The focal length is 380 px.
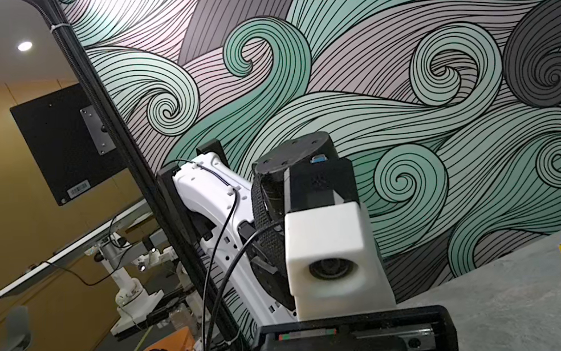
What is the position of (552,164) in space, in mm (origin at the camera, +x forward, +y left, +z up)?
(762, -533, 24)

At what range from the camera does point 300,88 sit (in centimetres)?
76.5

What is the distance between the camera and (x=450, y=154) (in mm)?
775

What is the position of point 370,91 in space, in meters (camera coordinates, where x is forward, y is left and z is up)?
(0.754, -0.180, 0.159)

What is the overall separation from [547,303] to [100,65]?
88.8cm

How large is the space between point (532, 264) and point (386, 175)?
0.925ft

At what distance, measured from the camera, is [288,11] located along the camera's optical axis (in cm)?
72.8

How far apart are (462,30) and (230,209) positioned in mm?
546

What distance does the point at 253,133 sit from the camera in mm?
800

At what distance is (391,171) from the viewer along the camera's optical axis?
0.79 m

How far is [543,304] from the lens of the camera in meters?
0.58

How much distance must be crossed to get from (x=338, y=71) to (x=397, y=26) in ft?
0.44

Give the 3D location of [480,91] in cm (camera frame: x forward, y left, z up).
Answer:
(73.7, -38.7, 15.4)

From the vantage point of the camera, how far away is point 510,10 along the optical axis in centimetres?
69.7

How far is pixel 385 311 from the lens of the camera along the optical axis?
194 mm

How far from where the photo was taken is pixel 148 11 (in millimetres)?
752

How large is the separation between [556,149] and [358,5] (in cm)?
46.5

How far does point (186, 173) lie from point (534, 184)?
67.4 centimetres
